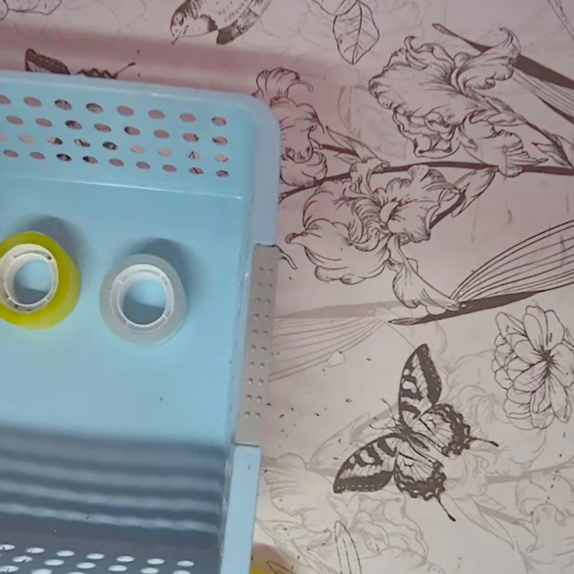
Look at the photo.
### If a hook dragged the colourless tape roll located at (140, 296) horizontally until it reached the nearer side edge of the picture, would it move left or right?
Left

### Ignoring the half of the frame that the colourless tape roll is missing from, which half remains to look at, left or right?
Left

